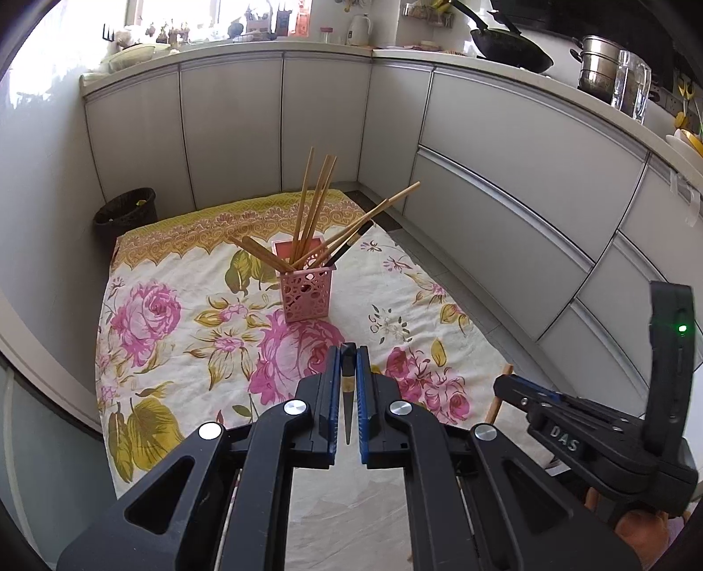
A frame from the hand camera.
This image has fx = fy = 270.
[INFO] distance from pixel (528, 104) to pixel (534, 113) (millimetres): 29
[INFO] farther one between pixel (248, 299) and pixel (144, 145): pixel (144, 145)
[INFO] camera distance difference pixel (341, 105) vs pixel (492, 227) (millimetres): 272
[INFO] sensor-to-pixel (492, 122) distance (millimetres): 610
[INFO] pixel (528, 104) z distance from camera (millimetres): 484
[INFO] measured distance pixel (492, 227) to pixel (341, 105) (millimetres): 831
